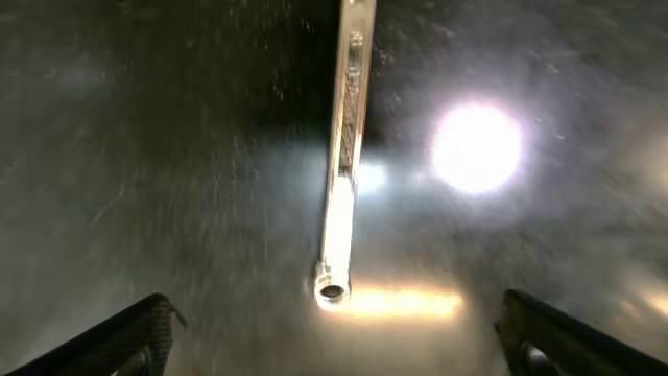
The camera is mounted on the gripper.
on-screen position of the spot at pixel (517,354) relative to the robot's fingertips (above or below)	below
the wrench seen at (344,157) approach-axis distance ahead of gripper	72 millimeters
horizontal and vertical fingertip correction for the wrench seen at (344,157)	right 3 millimeters and up 20 millimeters
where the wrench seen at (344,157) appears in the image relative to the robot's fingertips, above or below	above
